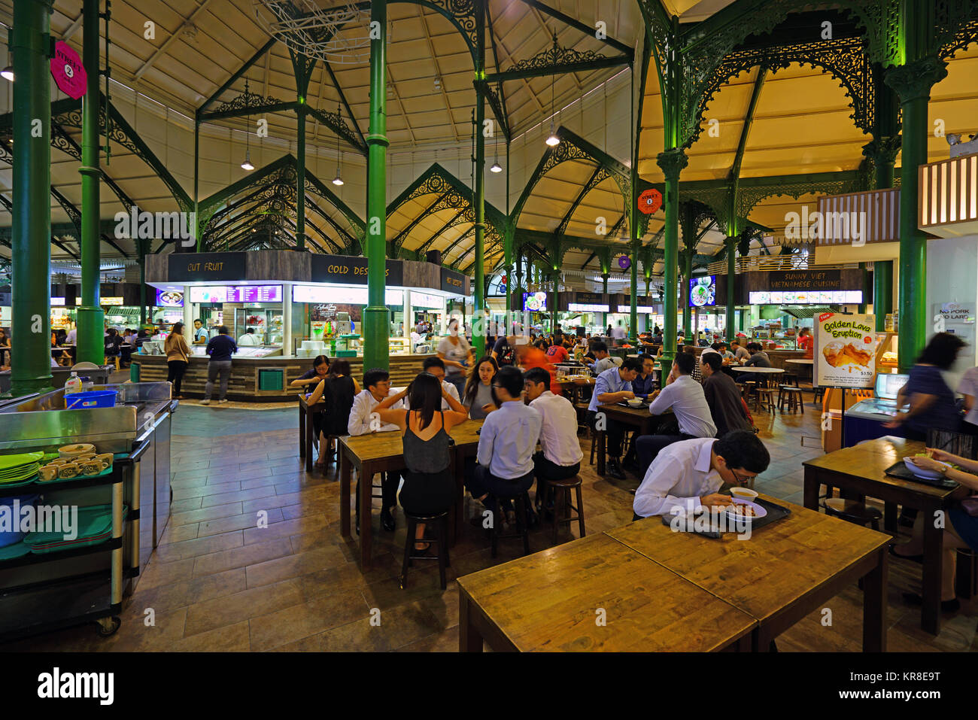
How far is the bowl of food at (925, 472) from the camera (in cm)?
262.3
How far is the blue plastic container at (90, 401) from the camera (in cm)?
323.6
